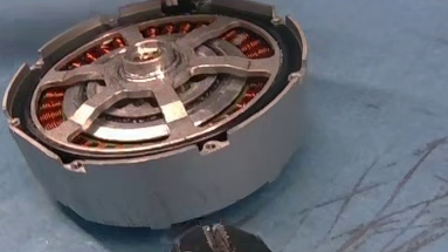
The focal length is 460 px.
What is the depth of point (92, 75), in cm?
15.9
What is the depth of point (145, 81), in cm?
14.8
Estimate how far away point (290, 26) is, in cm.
15.2
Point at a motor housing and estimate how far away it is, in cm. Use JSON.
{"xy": [165, 170], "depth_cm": 12.3}
